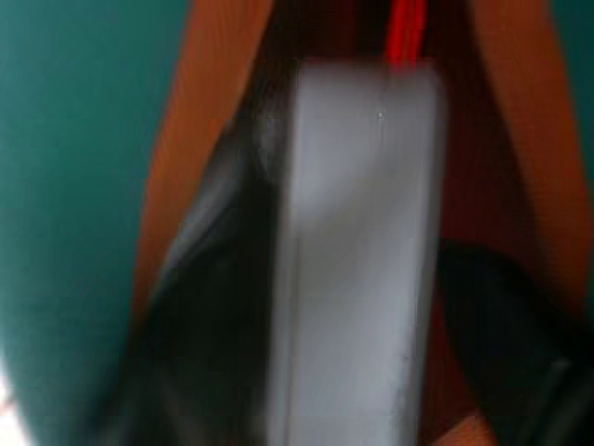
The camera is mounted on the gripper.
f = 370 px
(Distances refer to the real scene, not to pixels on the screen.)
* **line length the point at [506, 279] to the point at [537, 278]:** 0.7 centimetres
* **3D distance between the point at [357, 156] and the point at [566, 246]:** 4.3 centimetres
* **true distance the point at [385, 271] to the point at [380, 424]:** 3.1 centimetres
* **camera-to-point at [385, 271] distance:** 7.2 centimetres
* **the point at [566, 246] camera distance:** 6.8 centimetres
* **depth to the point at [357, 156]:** 7.1 centimetres
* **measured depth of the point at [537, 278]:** 7.1 centimetres
